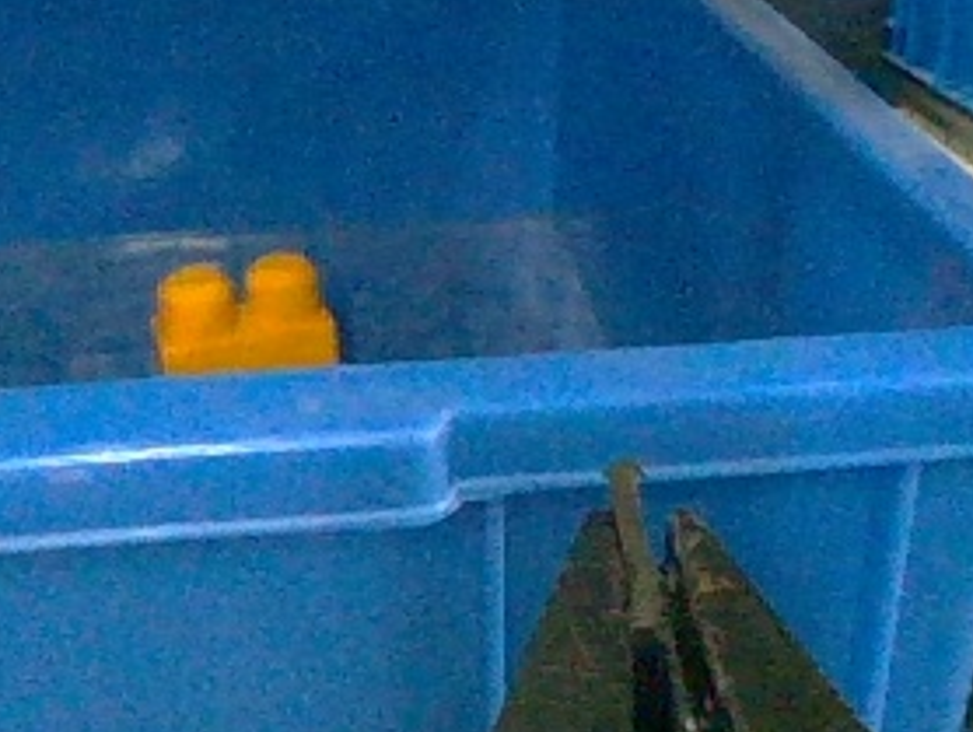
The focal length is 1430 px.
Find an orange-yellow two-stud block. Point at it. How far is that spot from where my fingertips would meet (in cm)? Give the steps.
Where the fingertips would meet: at (641, 570), depth ≈ 10.0 cm
Orange-yellow two-stud block: at (278, 327), depth ≈ 50.8 cm
Forward = object depth − fingertip depth = 50.8 − 10.0 = 40.8 cm
Right of the fingertips ≈ -9.4 cm
Down from the fingertips ≈ 0.6 cm
Total distance = √(forward² + right² + down²) = √(40.8² + (-9.4)² + 0.6²) = 41.9 cm
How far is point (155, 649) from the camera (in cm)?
21.8
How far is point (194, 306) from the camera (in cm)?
51.6
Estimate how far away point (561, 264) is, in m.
0.657
